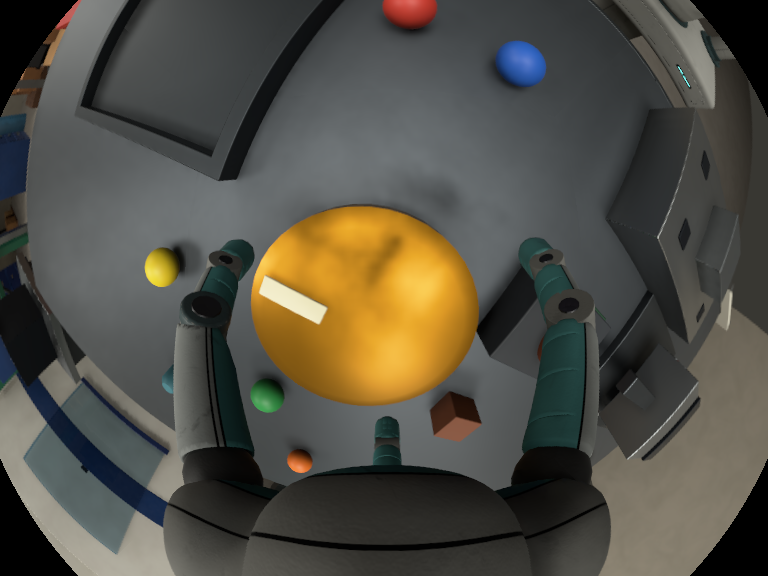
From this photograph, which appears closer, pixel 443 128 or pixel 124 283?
pixel 443 128

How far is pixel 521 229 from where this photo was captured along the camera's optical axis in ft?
0.784

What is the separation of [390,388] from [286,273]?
0.173 m

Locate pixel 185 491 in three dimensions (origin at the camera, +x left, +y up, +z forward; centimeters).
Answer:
(4.2, -4.4, 2.9)

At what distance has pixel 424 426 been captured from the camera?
36.8cm

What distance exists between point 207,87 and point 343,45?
152mm

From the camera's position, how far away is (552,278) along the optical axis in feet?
0.316

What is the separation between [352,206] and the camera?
7.99 inches

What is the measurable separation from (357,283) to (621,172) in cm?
36.3

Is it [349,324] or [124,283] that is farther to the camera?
[124,283]

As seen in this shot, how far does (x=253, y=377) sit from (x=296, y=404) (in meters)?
0.078

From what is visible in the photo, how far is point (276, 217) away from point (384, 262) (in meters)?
0.122

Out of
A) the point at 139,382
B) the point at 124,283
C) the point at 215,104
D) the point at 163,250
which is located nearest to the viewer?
the point at 215,104

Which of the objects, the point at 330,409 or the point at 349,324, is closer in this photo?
the point at 349,324

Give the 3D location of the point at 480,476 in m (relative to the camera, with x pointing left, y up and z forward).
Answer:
(-0.240, -0.470, 0.477)

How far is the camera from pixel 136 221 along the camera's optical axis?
8.91 inches

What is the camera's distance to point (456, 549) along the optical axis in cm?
1.5

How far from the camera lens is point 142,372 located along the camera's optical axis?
352 millimetres

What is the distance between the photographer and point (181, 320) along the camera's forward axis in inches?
2.83

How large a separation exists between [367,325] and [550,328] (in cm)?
18.2

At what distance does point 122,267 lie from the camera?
0.254m

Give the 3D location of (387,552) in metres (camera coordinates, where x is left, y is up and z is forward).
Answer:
(0.000, -0.026, 0.015)

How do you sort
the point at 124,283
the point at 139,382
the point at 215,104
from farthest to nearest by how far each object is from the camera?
1. the point at 139,382
2. the point at 124,283
3. the point at 215,104
